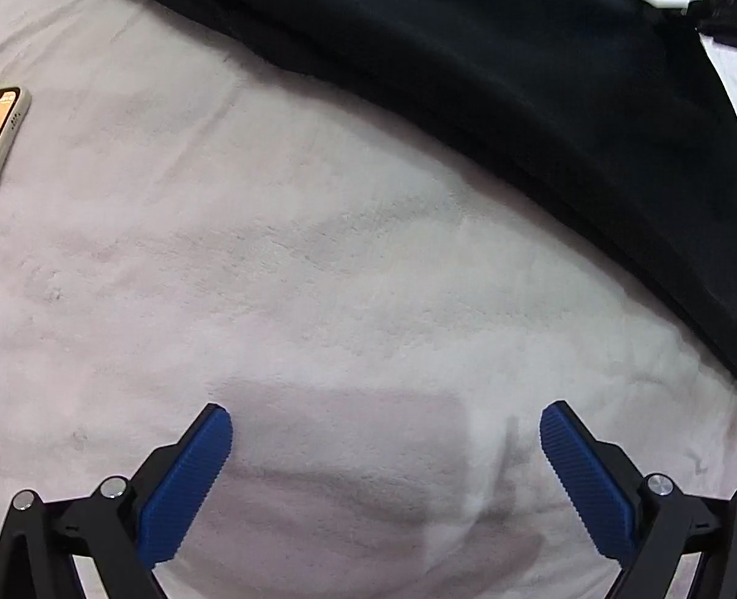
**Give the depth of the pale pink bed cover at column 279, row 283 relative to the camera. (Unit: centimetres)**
12.3

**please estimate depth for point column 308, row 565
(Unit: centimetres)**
11.8

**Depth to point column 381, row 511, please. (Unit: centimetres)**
12.9

